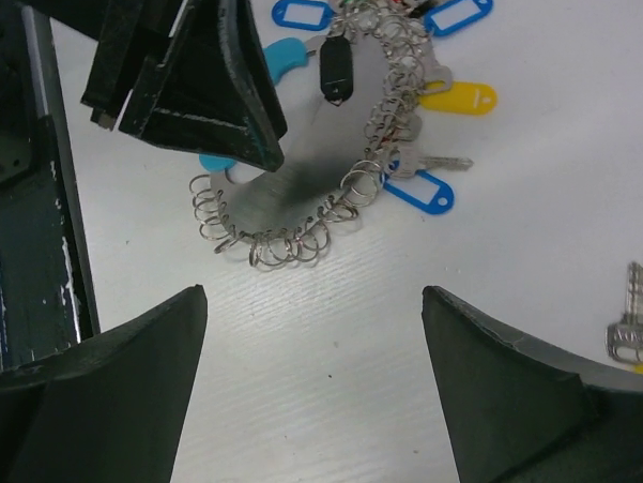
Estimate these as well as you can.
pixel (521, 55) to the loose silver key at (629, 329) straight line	174mm.
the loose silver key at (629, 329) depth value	210mm.
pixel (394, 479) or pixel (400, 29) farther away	Pixel (400, 29).
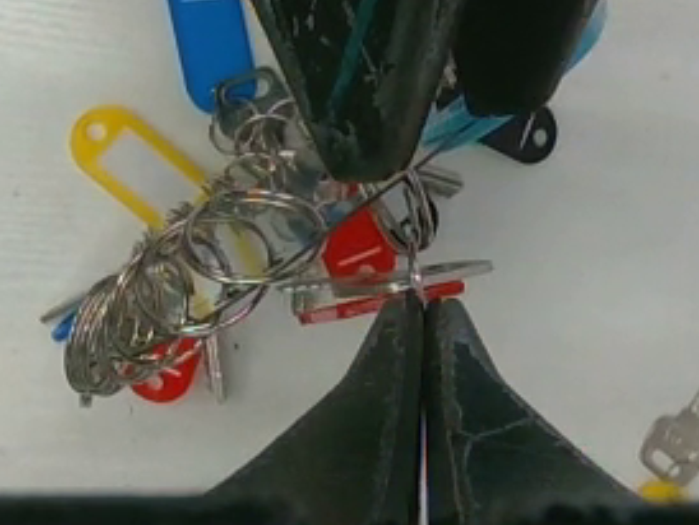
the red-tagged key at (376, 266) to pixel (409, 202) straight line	24mm.
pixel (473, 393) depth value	104mm.
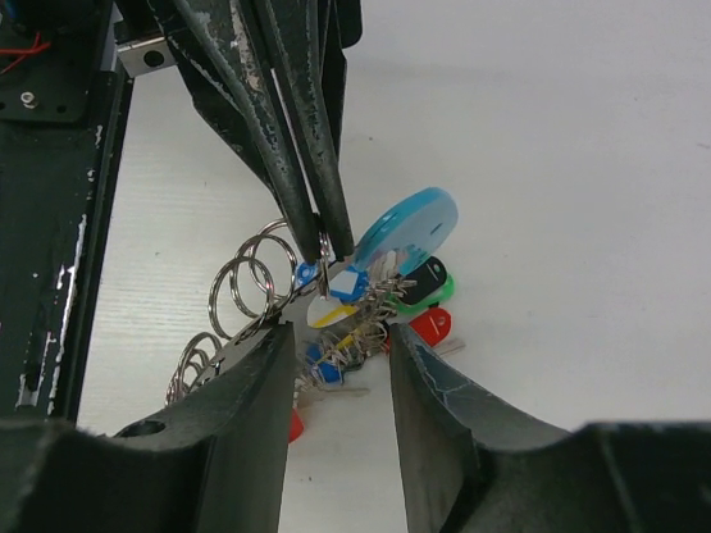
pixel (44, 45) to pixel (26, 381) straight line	235mm.
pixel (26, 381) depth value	284mm.
